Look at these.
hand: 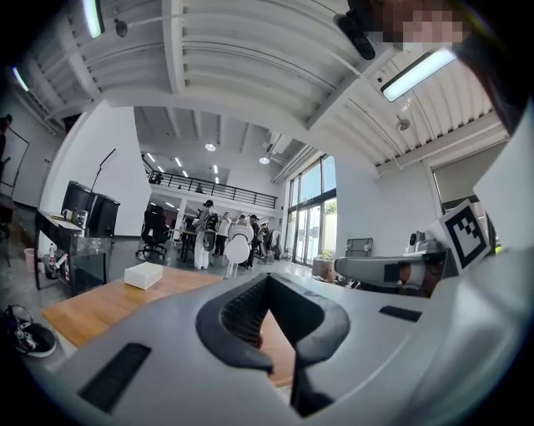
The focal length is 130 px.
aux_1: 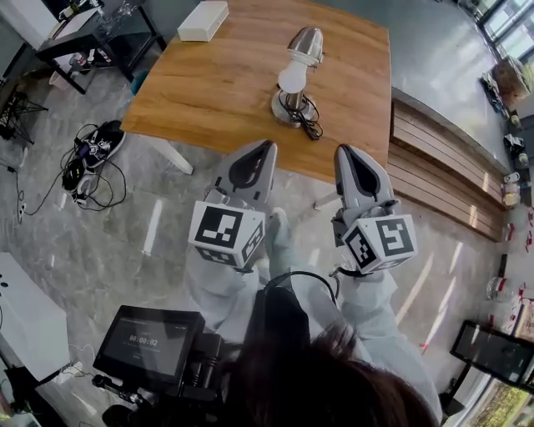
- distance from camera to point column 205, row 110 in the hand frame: 132 centimeters
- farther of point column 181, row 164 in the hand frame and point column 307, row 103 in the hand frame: point column 181, row 164 in the hand frame
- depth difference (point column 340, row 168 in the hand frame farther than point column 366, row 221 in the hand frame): 99 centimeters
